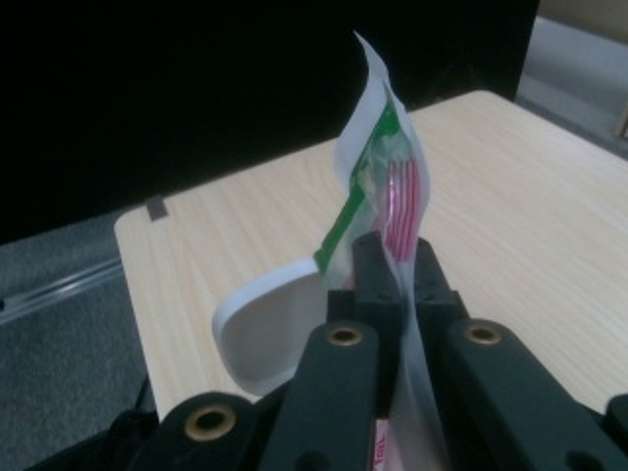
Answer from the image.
### Please report the distance between the lens and the spot at pixel <210, 154>. Reply in plain English.
The z-distance from the camera to the spot at pixel <210, 154> is 116.6 centimetres.

### If you measured from the camera, how much farther would the spot at pixel <267, 322> be than the spot at pixel <397, 340>? Reply in plain English.
The spot at pixel <267, 322> is more remote from the camera than the spot at pixel <397, 340> by 12.9 centimetres.

### Depth to the spot at pixel <244, 120>, please. Reply in plain English.
The scene depth at the spot at pixel <244, 120> is 112.6 centimetres.

